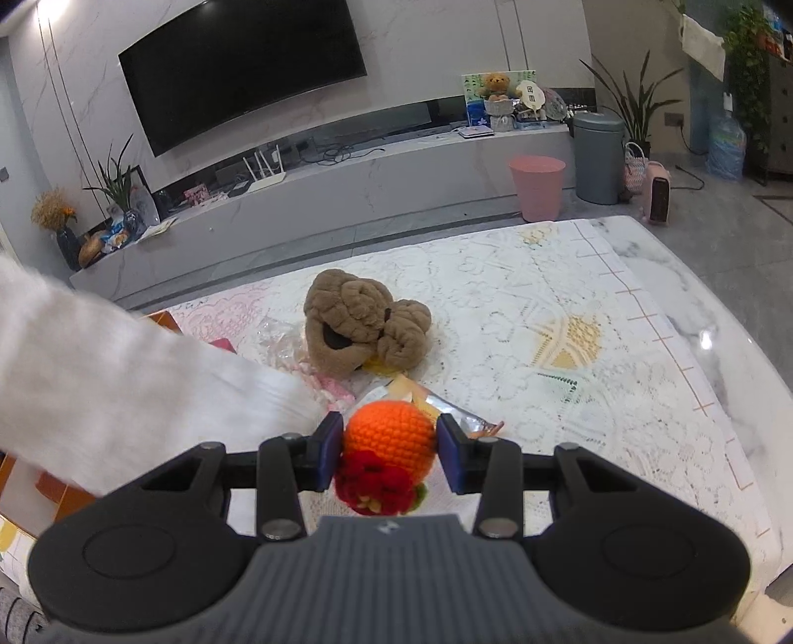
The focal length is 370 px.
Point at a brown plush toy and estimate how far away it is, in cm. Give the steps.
Pixel: (362, 322)
Edge pixels: (304, 315), (426, 345)
Apparent size = sqrt((426 - 304)^2 + (345 - 315)^2) = 126 px
Physical size: about 11.8 cm
Depth = focal length * physical size / apparent size = 370 * 11.8 / 126 = 34.7 cm
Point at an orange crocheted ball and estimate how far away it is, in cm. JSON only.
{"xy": [389, 434], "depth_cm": 11.4}
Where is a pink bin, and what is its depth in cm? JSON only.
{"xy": [538, 188], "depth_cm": 123.9}
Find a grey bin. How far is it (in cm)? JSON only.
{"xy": [597, 159], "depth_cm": 127.4}
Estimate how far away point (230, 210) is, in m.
1.63
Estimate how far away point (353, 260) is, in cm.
55.8
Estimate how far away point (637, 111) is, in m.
1.32
